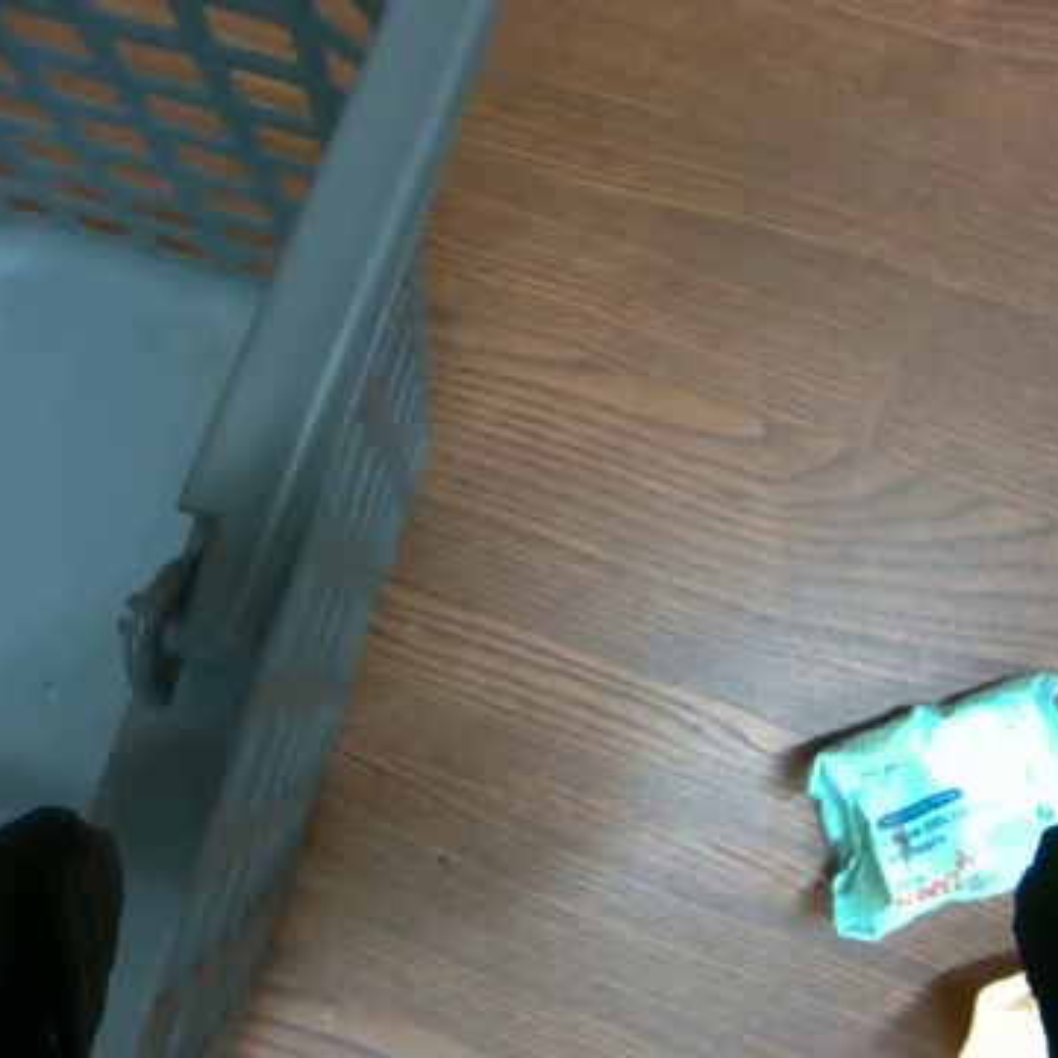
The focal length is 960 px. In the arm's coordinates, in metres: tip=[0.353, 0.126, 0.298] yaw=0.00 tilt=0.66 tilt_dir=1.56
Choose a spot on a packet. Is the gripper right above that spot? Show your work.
Packet: pixel (944, 789)
Going straight down, the gripper lands at: (546, 761)
Gap right in the image ~ 0.153 m
Gap up in the image ~ -0.009 m
Image right, in the arm's axes = (cos(yaw), sin(yaw)) = (cos(0.00), sin(0.00)) = (1.000, 0.000)
Image up, in the arm's axes = (-sin(yaw), cos(yaw)) = (0.000, 1.000)
Move = gap right * image right + gap up * image up = 0.153 * (1.000, 0.000) + (-0.009) * (0.000, 1.000) = (0.153, -0.009) m
Goal = tip + move = (0.353, 0.126) + (0.153, -0.009) = (0.506, 0.117) m
Length of the move = sqrt(0.153**2 + (-0.009)**2) = 0.153 m
Lined up (within 0.02 m)? 0.153 >= 0.02, so no
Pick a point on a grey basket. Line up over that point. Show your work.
Grey basket: pixel (22, 342)
Going straight down, the gripper lands at: (546, 761)
Gap right in the image ~ -0.223 m
Gap up in the image ~ 0.169 m
Image right, in the arm's axes = (cos(yaw), sin(yaw)) = (cos(0.00), sin(0.00)) = (1.000, 0.000)
Image up, in the arm's axes = (-sin(yaw), cos(yaw)) = (0.000, 1.000)
Move = gap right * image right + gap up * image up = -0.223 * (1.000, 0.000) + 0.169 * (0.000, 1.000) = (-0.223, 0.169) m
Goal = tip + move = (0.353, 0.126) + (-0.223, 0.169) = (0.130, 0.295) m
Length of the move = sqrt((-0.223)**2 + 0.169**2) = 0.280 m
Lined up before the move (within 0.02 m)? 0.280 >= 0.02, so no
